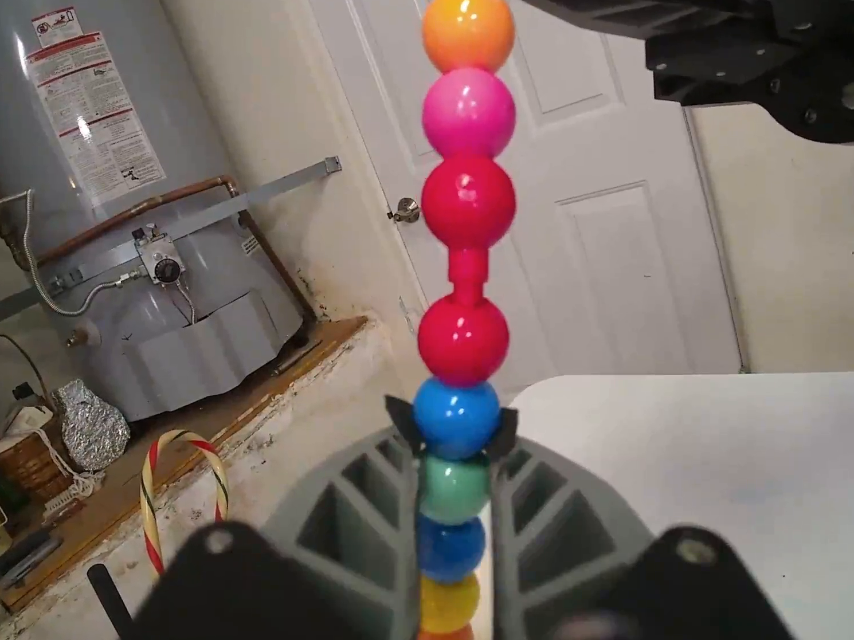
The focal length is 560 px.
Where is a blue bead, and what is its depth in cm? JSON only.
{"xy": [455, 421], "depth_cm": 12.0}
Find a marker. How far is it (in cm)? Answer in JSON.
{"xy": [469, 196], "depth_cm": 11.4}
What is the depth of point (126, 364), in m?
1.296
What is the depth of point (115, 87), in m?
1.229
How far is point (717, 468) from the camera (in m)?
0.396
